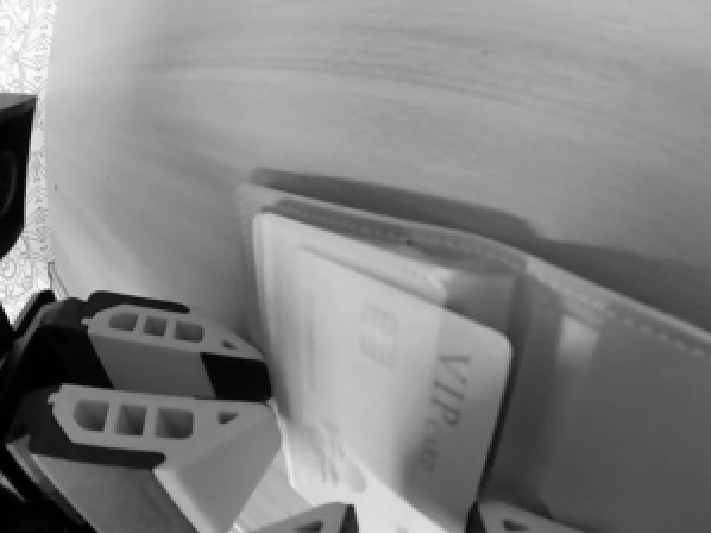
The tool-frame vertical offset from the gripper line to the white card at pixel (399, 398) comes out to 25mm up.
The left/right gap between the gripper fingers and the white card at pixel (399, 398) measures 6mm to the left.
